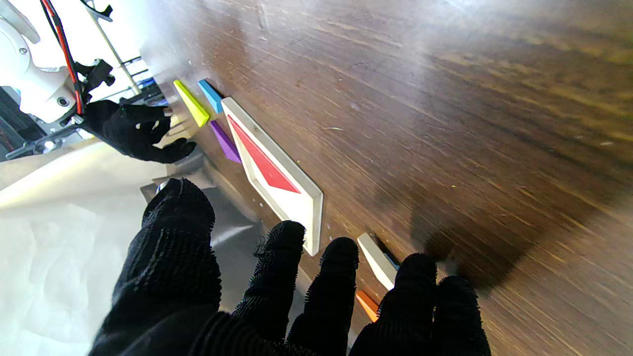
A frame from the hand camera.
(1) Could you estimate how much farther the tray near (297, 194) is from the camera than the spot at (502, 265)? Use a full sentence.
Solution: The depth gap between the spot at (502, 265) and the farther tray near (297, 194) is 145 mm.
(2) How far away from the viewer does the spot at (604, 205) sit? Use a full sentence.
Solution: The spot at (604, 205) is at a depth of 77 mm.
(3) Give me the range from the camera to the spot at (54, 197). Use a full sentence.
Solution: The spot at (54, 197) is at a depth of 764 mm.
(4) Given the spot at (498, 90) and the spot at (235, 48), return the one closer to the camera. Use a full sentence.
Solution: Between the spot at (235, 48) and the spot at (498, 90), the nearer to the camera turns out to be the spot at (498, 90).
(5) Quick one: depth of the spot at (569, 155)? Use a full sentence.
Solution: Looking through the camera, the spot at (569, 155) is about 77 mm away.
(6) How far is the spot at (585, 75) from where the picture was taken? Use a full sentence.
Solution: Measured from the camera, the spot at (585, 75) is 65 mm away.
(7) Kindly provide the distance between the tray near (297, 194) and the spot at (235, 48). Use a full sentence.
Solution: distance from the tray near (297, 194) to the spot at (235, 48) is roughly 139 mm
